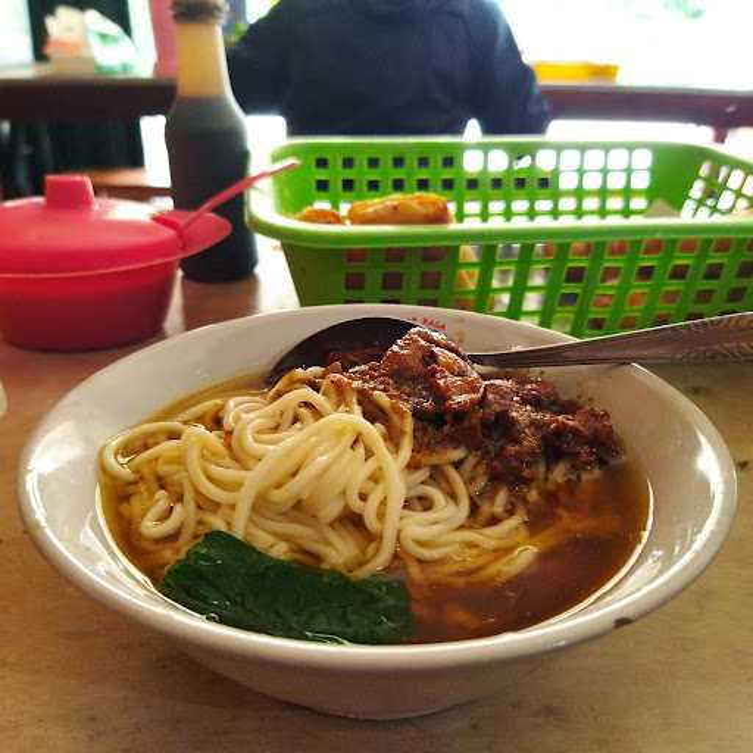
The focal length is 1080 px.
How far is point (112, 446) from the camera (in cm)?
31.7
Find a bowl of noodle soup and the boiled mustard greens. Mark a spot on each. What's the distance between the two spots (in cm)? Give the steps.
Bowl of noodle soup: at (361, 505), depth ≈ 31.1 cm
Boiled mustard greens: at (286, 596), depth ≈ 27.1 cm
Difference across the image ≈ 2.6 cm
Depth difference = 31.1 - 27.1 = 4.0 cm
Straight-line distance = √(difference across the image² + depth difference²) = √(2.6² + 4.0²) = 4.8 cm
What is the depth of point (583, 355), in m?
0.336
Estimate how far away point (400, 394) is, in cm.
33.3
